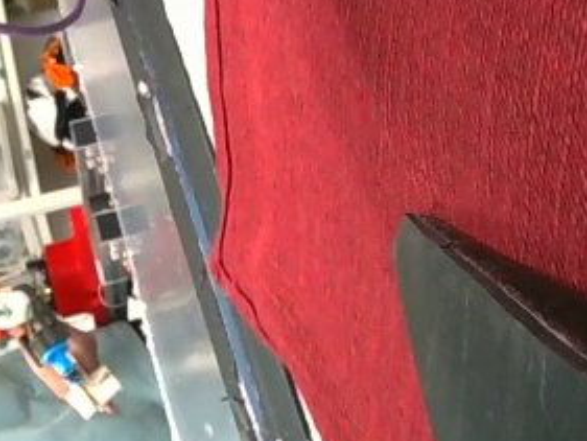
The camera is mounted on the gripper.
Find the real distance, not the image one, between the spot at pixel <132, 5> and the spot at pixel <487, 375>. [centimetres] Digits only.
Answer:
37.3
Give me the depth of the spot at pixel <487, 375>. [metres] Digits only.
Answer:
0.111
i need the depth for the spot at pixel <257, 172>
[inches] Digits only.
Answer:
10.0
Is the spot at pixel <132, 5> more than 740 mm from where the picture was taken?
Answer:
No.
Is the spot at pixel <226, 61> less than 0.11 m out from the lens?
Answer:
No.
